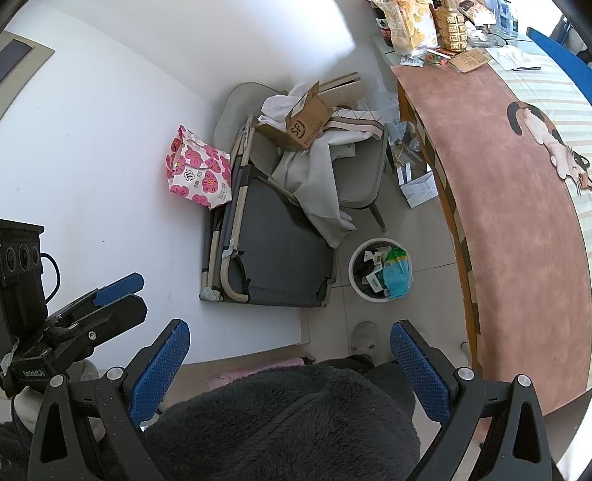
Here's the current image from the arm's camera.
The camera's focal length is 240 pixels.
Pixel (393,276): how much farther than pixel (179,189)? It's 26.7 cm farther away.
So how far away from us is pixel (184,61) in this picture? That's 63.4 cm.
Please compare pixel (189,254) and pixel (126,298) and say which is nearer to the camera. That would be pixel (126,298).
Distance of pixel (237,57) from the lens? 68.1 cm, roughly.
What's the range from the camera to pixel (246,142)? About 74.5 cm.
